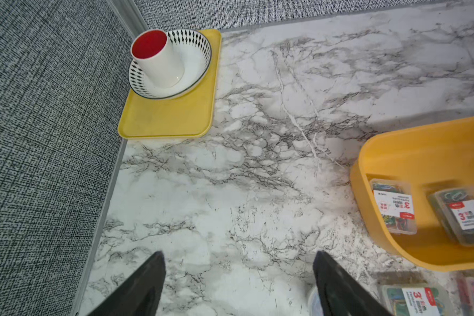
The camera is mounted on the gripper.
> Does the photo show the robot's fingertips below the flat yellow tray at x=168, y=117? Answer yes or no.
Yes.
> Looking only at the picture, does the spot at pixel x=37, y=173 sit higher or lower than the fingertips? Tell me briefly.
In the picture, the spot at pixel x=37, y=173 appears higher than the fingertips.
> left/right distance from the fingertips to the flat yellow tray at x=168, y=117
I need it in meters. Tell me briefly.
0.151 m to the left or so.
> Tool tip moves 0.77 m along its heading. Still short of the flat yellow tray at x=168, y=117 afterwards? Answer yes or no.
No
